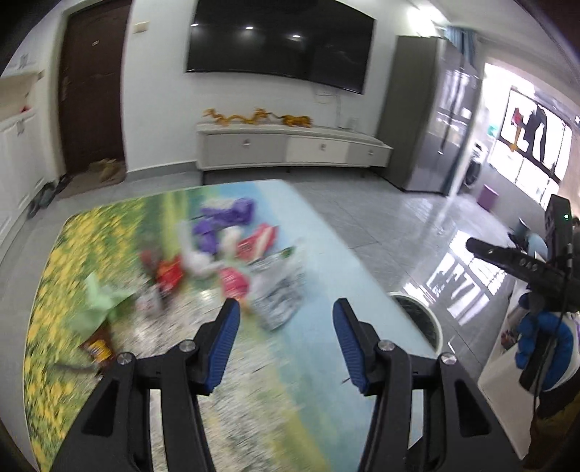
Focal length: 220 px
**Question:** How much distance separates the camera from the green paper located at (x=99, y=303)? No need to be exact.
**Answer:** 188 mm

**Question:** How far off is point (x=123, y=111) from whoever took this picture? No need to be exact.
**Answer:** 1079 mm

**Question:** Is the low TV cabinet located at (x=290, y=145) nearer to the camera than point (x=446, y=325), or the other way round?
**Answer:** Point (x=446, y=325)

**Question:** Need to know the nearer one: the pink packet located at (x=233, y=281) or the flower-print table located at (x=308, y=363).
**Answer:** The flower-print table

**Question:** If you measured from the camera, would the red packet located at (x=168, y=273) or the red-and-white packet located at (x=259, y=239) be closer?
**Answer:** The red packet

